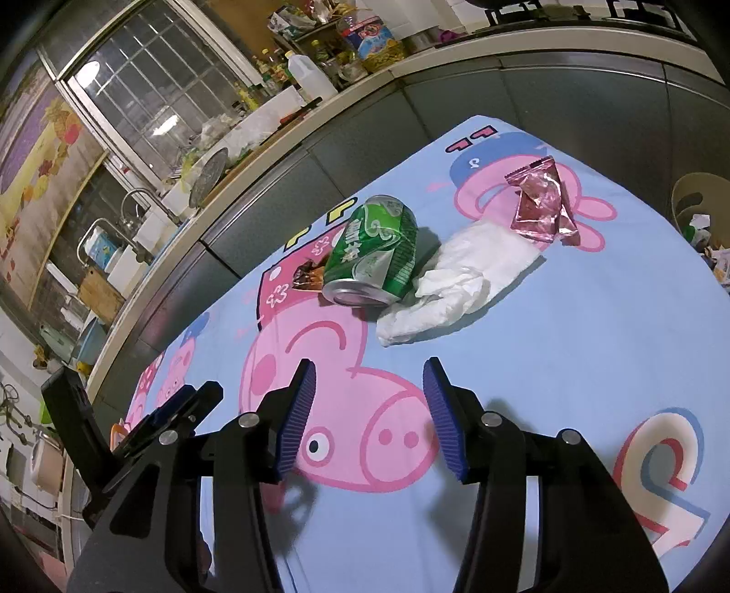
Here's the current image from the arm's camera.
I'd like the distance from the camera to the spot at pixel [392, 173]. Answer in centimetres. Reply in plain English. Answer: Seen from the camera, the spot at pixel [392, 173] lies at a depth of 38.6 cm.
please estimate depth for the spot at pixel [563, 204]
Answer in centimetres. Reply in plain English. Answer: The camera is separated from the spot at pixel [563, 204] by 17.8 cm.
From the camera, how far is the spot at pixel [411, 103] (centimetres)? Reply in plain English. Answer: Along the camera's viewing axis, the spot at pixel [411, 103] is 73.1 cm out.
